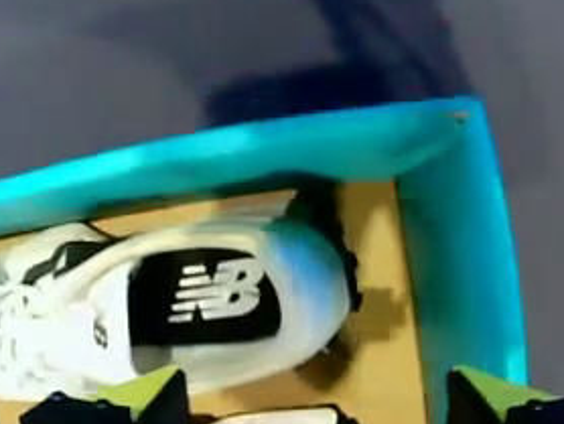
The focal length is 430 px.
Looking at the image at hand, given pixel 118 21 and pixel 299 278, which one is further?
pixel 118 21

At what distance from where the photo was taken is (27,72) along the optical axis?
0.964 ft

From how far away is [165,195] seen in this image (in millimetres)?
218

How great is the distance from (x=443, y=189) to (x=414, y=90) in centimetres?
12.3

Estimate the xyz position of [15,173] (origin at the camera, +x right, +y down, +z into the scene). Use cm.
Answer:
(-21.2, -3.0, 29.1)

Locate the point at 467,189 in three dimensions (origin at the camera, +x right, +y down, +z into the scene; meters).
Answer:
(0.066, -0.008, 0.143)

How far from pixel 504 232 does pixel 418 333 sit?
0.149m

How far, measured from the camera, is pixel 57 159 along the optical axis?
0.289m

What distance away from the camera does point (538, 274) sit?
259 mm

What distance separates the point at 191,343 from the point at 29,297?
92 mm

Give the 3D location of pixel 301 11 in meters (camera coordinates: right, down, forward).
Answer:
(0.011, -0.141, 0.278)

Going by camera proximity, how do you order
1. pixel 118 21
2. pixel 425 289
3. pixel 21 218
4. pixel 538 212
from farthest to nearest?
1. pixel 118 21
2. pixel 538 212
3. pixel 425 289
4. pixel 21 218

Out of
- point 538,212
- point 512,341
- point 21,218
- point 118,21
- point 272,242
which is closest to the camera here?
point 512,341

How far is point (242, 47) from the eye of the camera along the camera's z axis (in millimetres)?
280

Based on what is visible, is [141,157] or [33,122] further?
[33,122]

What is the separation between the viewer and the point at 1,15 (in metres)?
0.299

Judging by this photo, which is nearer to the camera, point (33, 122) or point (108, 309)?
point (108, 309)

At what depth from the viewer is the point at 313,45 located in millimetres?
277

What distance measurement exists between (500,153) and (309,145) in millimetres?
184

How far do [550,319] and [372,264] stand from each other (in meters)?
0.142

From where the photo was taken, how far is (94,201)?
194mm

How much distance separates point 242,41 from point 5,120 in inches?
8.08

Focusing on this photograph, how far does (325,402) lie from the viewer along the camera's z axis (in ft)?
0.868
